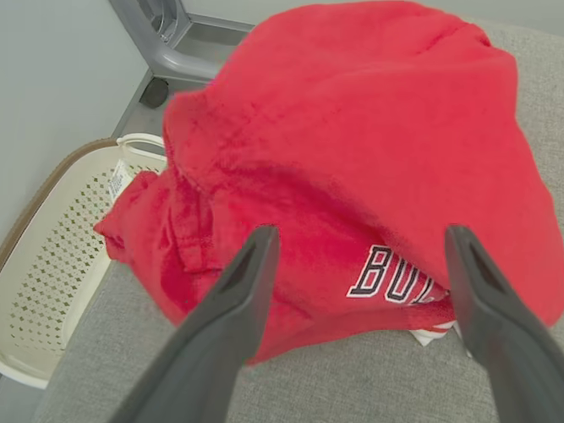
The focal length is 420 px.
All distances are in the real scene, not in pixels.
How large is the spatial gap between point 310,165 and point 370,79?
0.161 feet

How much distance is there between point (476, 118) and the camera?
0.17 meters

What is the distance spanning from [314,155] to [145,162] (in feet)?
1.70

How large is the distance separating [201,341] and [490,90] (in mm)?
170

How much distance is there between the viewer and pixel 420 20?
0.22 m

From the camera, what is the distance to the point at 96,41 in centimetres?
64.9

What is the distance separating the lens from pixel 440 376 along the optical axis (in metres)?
0.21

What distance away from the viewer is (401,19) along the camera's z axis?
0.22 m

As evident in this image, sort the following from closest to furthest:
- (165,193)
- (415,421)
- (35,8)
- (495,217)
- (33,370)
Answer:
(495,217)
(415,421)
(165,193)
(33,370)
(35,8)

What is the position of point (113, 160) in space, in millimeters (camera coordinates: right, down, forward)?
(-239, -74, 642)

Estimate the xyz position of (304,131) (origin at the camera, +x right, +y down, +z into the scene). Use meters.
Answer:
(0.009, -0.031, 0.159)

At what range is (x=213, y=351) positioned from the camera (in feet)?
0.24

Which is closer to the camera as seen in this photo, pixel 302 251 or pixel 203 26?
pixel 302 251

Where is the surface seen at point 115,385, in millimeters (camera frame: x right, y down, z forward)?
(-95, 101, 254)

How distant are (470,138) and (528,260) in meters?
0.06

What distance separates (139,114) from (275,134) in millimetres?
701

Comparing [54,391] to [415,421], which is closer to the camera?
[415,421]

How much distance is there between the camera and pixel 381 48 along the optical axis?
201mm

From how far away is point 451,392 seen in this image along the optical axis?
0.675 feet

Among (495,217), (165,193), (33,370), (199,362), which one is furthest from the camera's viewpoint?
(33,370)

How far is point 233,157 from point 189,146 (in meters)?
0.02

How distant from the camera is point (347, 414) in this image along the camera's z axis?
21.3cm
